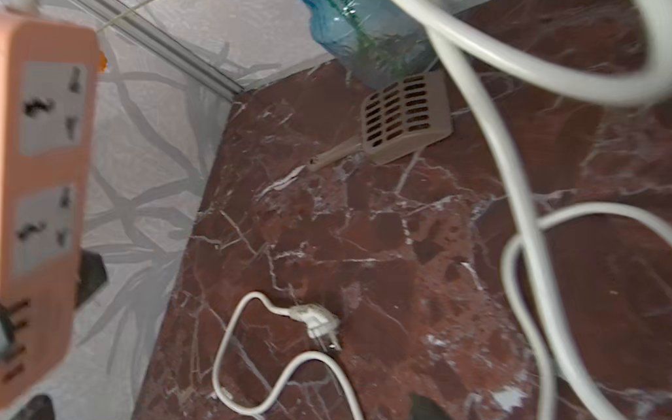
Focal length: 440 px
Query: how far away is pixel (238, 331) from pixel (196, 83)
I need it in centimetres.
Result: That's roughly 46.8 cm.
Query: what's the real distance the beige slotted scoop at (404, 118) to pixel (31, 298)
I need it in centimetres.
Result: About 41.4 cm, straight-line.
